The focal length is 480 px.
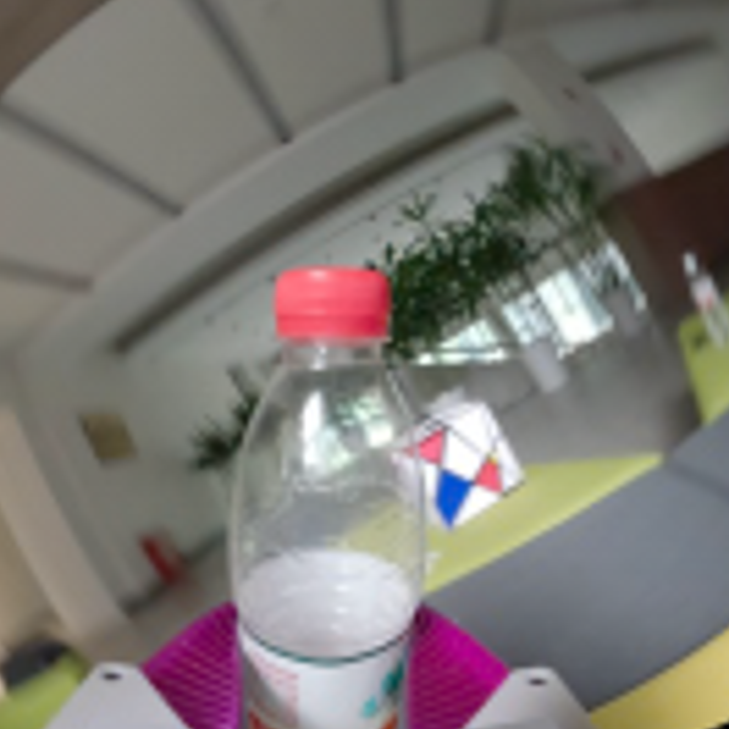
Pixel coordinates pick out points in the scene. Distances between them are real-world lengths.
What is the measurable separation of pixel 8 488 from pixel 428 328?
417.3 cm

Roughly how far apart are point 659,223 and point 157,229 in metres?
4.721

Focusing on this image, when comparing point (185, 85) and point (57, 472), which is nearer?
point (185, 85)

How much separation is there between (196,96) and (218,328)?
5.081 meters

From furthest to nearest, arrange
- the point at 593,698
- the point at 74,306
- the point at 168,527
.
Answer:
the point at 168,527
the point at 74,306
the point at 593,698

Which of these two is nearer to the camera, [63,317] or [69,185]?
[69,185]

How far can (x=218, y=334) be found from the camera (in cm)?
774.3

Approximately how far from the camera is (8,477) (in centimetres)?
363.7

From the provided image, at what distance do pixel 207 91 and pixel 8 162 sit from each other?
141.9 cm

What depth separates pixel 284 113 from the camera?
141.50 inches

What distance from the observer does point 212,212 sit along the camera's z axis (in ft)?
14.384

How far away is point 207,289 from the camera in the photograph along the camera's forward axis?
5.846 metres

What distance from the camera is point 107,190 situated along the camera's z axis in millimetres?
3157

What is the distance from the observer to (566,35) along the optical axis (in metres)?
4.029

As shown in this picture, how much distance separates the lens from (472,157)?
625.3cm

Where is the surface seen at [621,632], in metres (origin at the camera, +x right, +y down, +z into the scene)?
(0.276, 0.267, 0.392)

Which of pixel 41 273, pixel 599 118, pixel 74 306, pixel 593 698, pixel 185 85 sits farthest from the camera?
pixel 74 306

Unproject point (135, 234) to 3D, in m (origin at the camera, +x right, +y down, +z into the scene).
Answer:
(-2.074, -1.246, 3.994)

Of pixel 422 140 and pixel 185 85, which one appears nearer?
pixel 185 85

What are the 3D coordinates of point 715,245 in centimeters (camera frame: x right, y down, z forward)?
(371.8, -135.4, 393.8)

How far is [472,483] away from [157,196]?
12.128ft

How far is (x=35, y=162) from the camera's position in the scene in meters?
2.341

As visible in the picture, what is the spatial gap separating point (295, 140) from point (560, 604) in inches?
170.06
